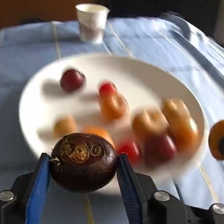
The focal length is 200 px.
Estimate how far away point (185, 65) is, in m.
0.413
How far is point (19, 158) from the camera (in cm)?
23.4
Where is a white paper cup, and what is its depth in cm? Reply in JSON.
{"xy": [92, 23], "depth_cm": 41.8}
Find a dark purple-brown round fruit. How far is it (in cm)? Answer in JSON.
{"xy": [84, 161], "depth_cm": 11.7}
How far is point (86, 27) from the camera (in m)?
0.428
